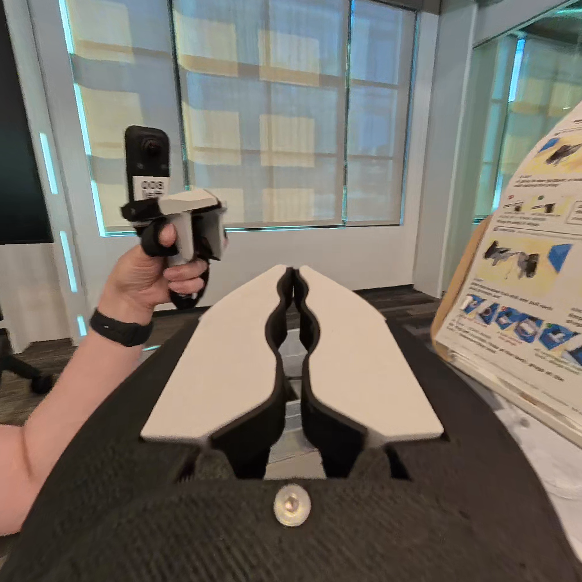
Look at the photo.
Judging by eye, the spot at (217,432) is 2.6 in from the camera.
From the camera's viewpoint, the closer of the spot at (560,140) and the spot at (244,235) is the spot at (560,140).
The camera is separated from the spot at (220,342) by 3.5 in.
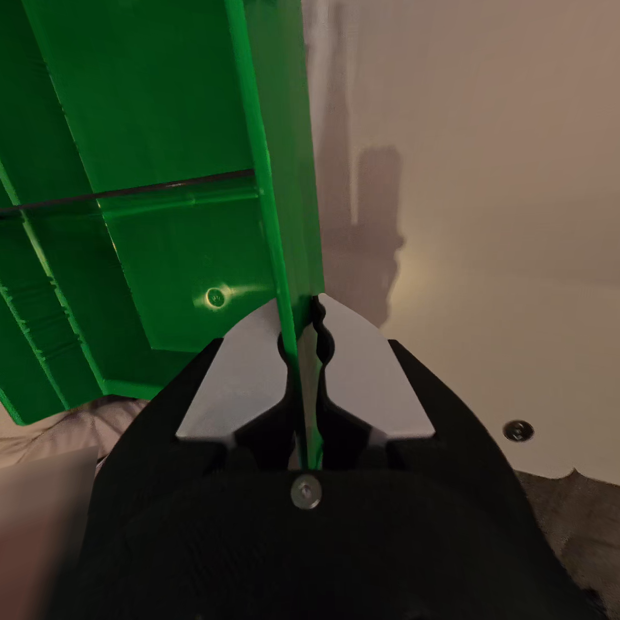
Judging by eye, the spot at (31,128) is 6.7 in from the camera.
From the camera's viewpoint, the closer of the spot at (83,433) and the spot at (576,29) is the spot at (576,29).
The camera is separated from the spot at (389,417) by 2.7 in.
